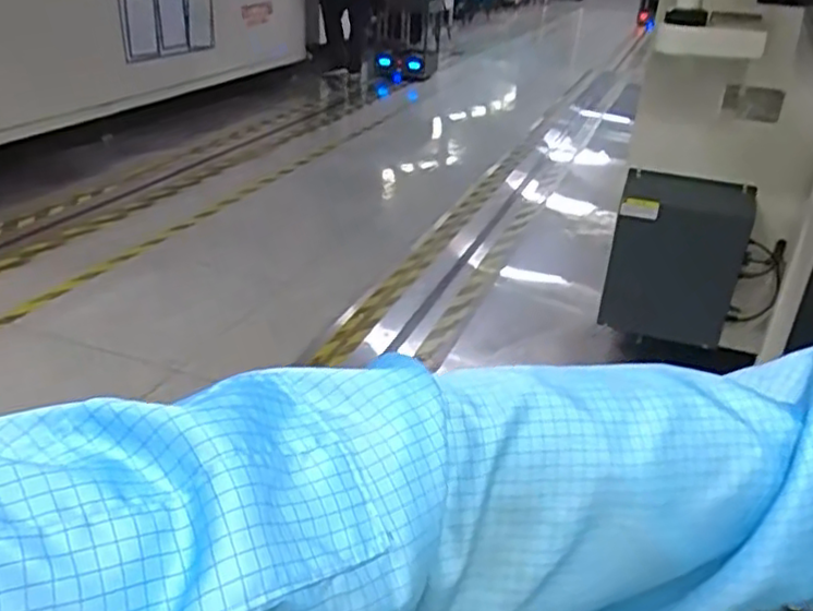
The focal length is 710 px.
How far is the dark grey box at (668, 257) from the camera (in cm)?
177.7
